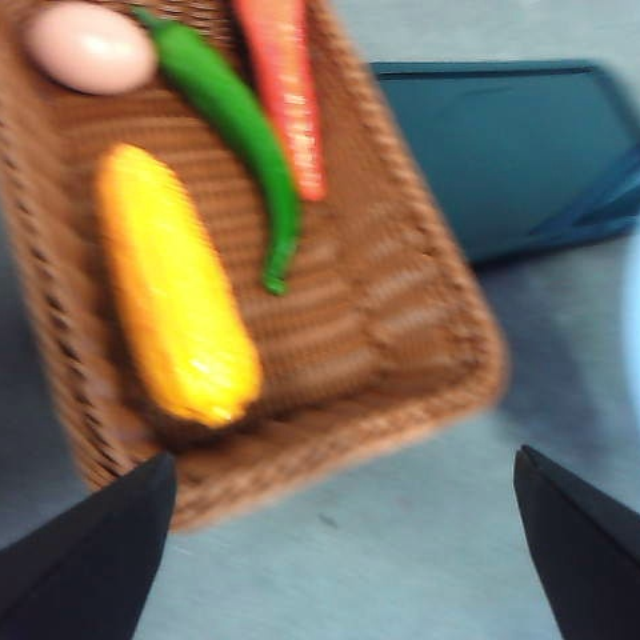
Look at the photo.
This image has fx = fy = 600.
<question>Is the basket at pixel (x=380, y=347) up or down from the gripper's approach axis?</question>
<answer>Down.</answer>
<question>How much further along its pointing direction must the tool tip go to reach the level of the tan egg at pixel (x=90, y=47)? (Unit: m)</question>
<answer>0.232 meters.</answer>
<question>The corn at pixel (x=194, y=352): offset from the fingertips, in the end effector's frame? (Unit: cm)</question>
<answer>Left: 6.5 centimeters, down: 3.0 centimeters, forward: 12.8 centimeters.</answer>
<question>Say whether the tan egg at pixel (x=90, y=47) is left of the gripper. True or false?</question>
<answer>True.</answer>
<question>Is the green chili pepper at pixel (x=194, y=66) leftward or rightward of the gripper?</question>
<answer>Left.</answer>
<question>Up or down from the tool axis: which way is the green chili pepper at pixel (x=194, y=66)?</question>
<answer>Up.</answer>
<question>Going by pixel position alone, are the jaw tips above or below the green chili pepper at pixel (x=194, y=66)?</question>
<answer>Below.</answer>
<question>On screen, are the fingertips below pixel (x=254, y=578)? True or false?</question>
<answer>False.</answer>
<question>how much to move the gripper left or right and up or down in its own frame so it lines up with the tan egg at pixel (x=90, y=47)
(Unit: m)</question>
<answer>Left: 0.131 meters, up: 0.093 meters.</answer>
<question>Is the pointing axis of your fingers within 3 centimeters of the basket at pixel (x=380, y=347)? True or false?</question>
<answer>False.</answer>
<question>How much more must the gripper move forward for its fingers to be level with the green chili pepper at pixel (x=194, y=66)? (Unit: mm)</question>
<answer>254 millimeters.</answer>
